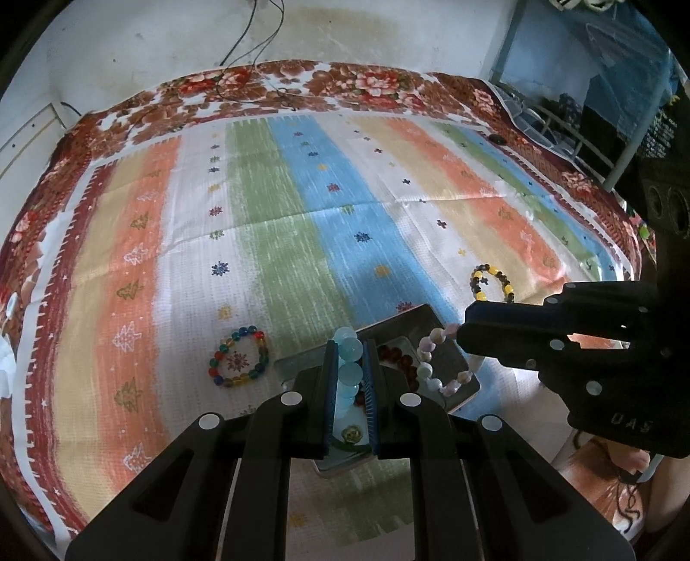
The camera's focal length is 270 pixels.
What depth would a depth sensor at the camera report for the spot at pixel (450, 274)?
[1] 628 mm [2] 350 mm
=> 2
What depth would a depth sensor at the camera report for the spot at pixel (154, 415)?
[1] 184 mm [2] 476 mm [3] 296 mm [4] 765 mm
=> 1
What depth would a depth sensor at the camera report for the spot at pixel (236, 85)?
[1] 334 mm [2] 1418 mm [3] 688 mm [4] 2922 mm
=> 3
What depth would a depth sensor at the camera report for the spot at pixel (291, 81)?
[1] 739 mm [2] 341 mm [3] 1600 mm [4] 157 mm
=> 1
What depth would a depth sensor at the camera report for the spot at pixel (557, 298)?
[1] 71 mm [2] 114 mm
=> 2
